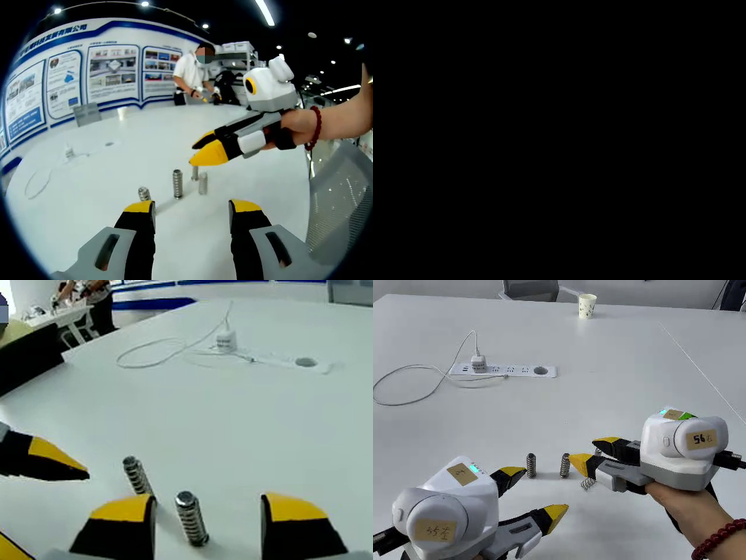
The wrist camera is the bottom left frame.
Prompt: Give the 3D distance separating pixel <31, 539> and pixel <323, 498>. Give it in m. Answer in JSON.
Response: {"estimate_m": 0.272}

Prompt: Give the 3D distance separating pixel <367, 387> and pixel <135, 352>. Give it in m. Answer in JSON.
Response: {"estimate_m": 0.511}

Prompt: Give the 3D distance separating pixel <84, 506> and pixel <207, 405>. Give it in m. Answer in JSON.
Response: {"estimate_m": 0.210}

Prompt: At what distance from the camera does pixel <157, 281> appear, in m? Answer in JSON.
Response: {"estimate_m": 2.926}

Prompt: How far is pixel <323, 498> from me, looking through this camera, in m? Answer in JSON.
Response: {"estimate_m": 0.195}

Prompt: Tell me: pixel <207, 405> or pixel <135, 352>, which is nearer the camera? Answer in JSON.
Response: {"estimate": "pixel <207, 405>"}

Prompt: What depth does the camera see pixel <84, 506> at, in m? Answer in JSON.
Response: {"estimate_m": 0.237}

